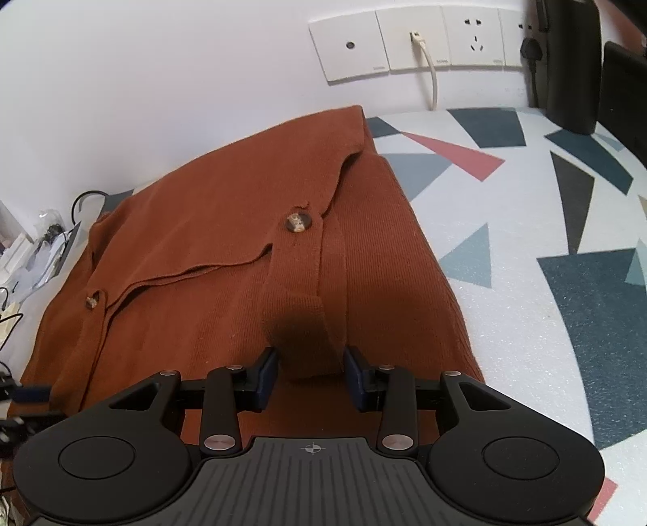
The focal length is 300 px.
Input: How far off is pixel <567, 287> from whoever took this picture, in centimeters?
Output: 15.3cm
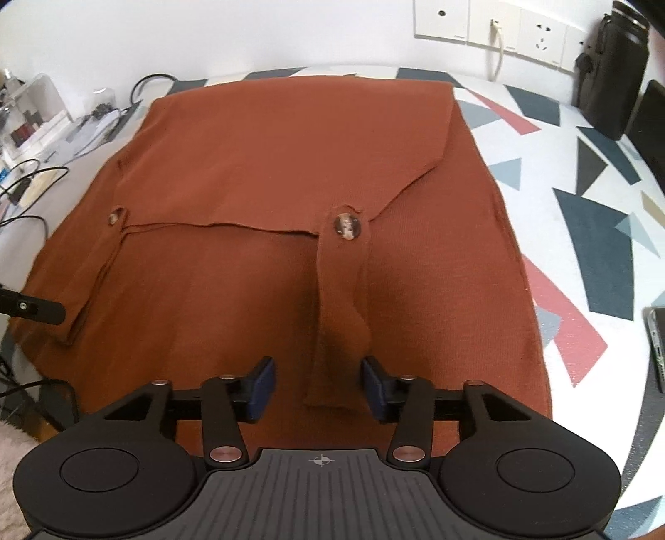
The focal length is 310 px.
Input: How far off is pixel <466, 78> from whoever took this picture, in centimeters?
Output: 37.0cm
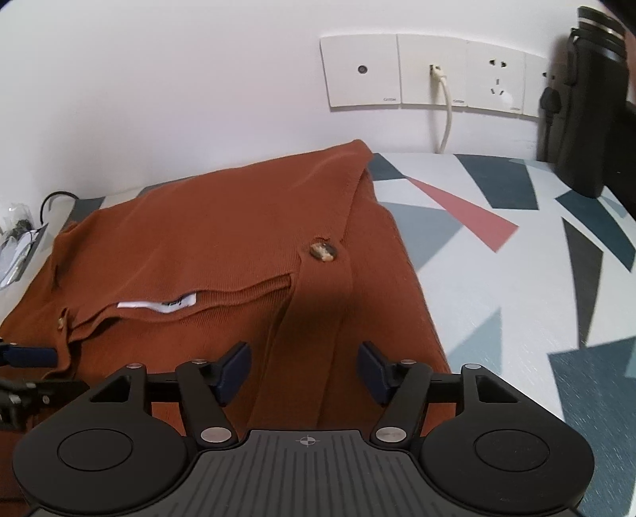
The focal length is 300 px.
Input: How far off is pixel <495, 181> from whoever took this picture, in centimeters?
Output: 27.0cm
